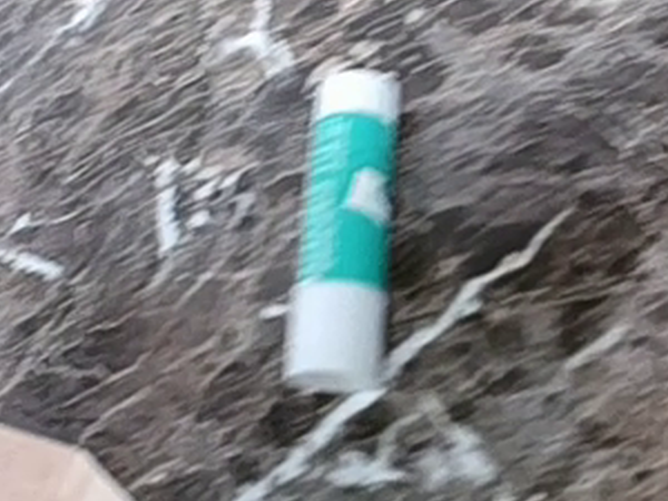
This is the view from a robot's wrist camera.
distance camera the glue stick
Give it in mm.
188 millimetres
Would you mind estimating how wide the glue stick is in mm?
23 millimetres
